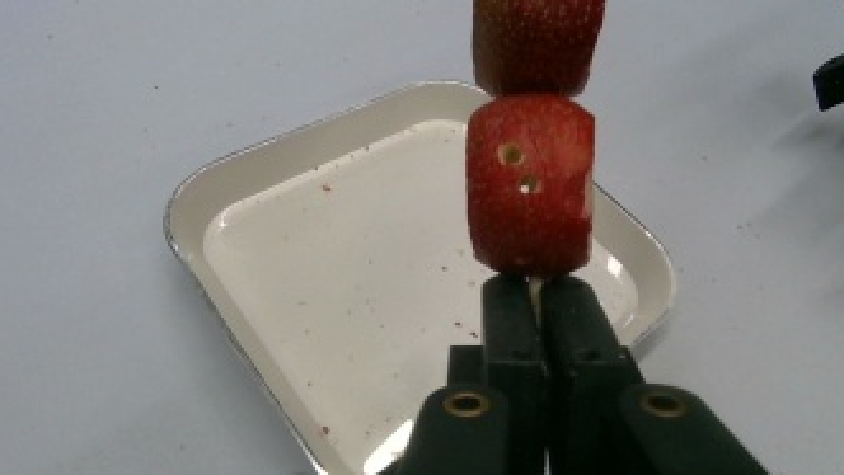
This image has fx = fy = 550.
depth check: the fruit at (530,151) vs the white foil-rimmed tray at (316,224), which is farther The white foil-rimmed tray
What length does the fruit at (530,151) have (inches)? Roughly 1.2 in
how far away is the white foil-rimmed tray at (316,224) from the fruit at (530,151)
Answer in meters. Roughly 0.151 m
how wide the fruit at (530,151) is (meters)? Roughly 0.020 m
